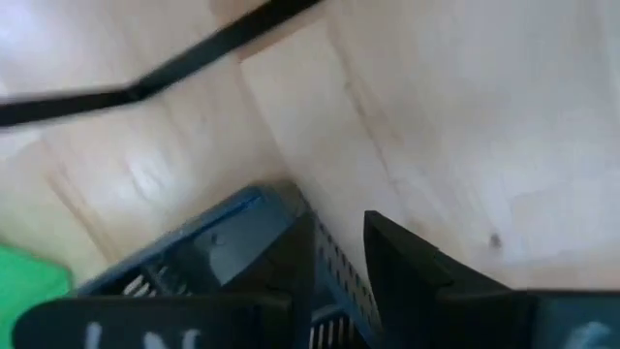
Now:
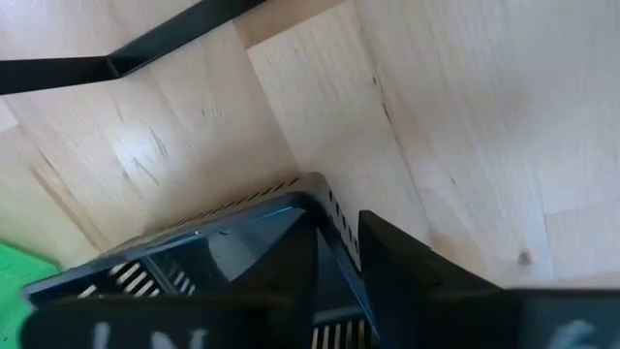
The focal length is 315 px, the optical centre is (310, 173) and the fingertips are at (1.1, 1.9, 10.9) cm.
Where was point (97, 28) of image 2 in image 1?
[112, 64]
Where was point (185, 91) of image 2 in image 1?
[191, 108]
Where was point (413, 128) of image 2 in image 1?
[385, 127]
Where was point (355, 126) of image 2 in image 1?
[334, 125]
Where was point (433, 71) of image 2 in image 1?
[397, 76]
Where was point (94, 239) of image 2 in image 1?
[105, 249]
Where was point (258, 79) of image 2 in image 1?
[251, 91]
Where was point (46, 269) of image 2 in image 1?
[58, 278]
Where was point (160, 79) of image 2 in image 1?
[170, 99]
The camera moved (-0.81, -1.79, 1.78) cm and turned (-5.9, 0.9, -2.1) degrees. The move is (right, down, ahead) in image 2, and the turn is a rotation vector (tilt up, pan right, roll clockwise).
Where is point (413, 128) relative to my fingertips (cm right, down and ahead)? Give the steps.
Same point in image 1: (385, 127)
Lens distortion: small
Corrected for the turn = (385, 127) rotated by (5.9, -0.9, 2.1) degrees = (384, 96)
Disparity in y = 96 − 128 = -32 px
Pixels from centre = 96 − 173 = -77 px
Depth = (focal length × move down − pixels from centre × move ahead) / disparity = (315 × (-1.79) − (-77) × 1.78) / (-32) = (-563.85 − (-137.06)) / (-32) = -426.79 / (-32) = 13.3 cm
Right of the camera = (x − centre x) × depth / focal length = (413 − 310) × 13.3 / 315 = 4.3 cm
Down from the camera = (y − centre y) × depth / focal length = (128 − 173) × 13.3 / 315 = -1.9 cm
From the fingertips = (right, down, depth) − fingertips = (4.3, -1.9, 13.3) − (1.1, 1.9, 10.9) = (3.2, -3.8, 2.4) cm
Between the fingers? no
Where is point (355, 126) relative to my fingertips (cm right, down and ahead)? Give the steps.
Same point in image 1: (334, 125)
Lens distortion: small
Corrected for the turn = (334, 125) rotated by (5.9, -0.9, 2.1) degrees = (332, 92)
Disparity in y = 92 − 126 = -34 px
Pixels from centre = 92 − 173 = -81 px
Depth = (focal length × move down − pixels from centre × move ahead) / disparity = (315 × (-1.79) − (-81) × 1.78) / (-34) = (-563.85 − (-144.18)) / (-34) = -419.67 / (-34) = 12.3 cm
Right of the camera = (x − centre x) × depth / focal length = (355 − 310) × 12.3 / 315 = 1.8 cm
Down from the camera = (y − centre y) × depth / focal length = (126 − 173) × 12.3 / 315 = -1.8 cm
From the fingertips = (right, down, depth) − fingertips = (1.8, -1.8, 12.3) − (1.1, 1.9, 10.9) = (0.7, -3.7, 1.4) cm
Between the fingers? no
